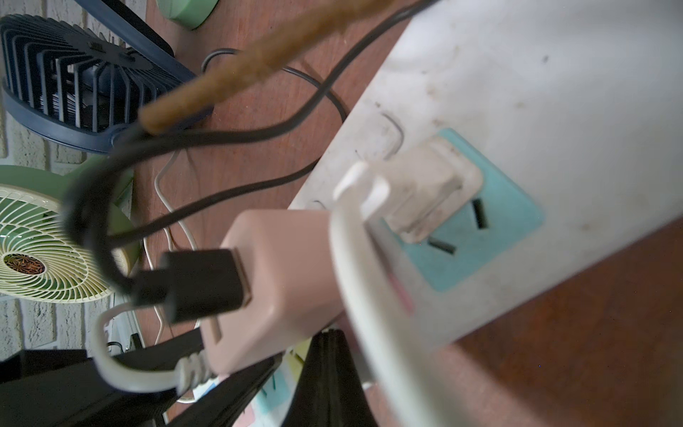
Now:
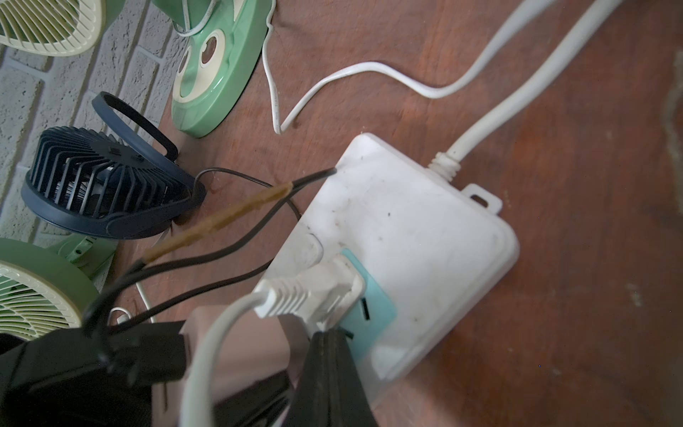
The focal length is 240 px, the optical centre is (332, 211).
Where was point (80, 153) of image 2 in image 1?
[53, 46]
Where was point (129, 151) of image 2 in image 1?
[115, 47]
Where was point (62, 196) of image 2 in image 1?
[50, 107]
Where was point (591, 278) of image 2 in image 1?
out of view
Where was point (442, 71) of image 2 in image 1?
out of view
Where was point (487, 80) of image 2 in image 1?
out of view
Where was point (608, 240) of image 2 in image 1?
out of view
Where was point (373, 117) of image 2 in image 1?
out of view
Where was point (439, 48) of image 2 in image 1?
out of view
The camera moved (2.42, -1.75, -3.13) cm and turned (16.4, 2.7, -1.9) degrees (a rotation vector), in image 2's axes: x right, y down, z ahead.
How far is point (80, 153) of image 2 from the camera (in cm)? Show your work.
Match in image 1: (53, 46)
Lens distortion: small, but non-square pixels can throw off triangulation
Estimated depth ≈ 23.8 cm
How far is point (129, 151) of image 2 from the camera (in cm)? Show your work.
Match in image 1: (115, 47)
Lens distortion: small, but non-square pixels can throw off triangulation
Estimated depth ≈ 28.1 cm
